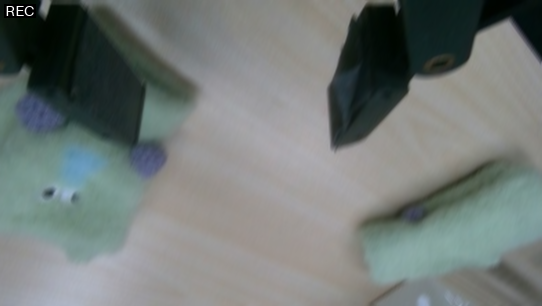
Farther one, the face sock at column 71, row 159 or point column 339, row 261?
point column 339, row 261
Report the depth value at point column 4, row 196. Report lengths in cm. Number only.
12.9
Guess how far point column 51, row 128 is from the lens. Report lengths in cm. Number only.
12.2
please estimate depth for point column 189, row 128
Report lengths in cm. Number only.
14.8
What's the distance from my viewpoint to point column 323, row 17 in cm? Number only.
12.8
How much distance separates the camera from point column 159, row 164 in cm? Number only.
14.2
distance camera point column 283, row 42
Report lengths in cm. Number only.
13.2
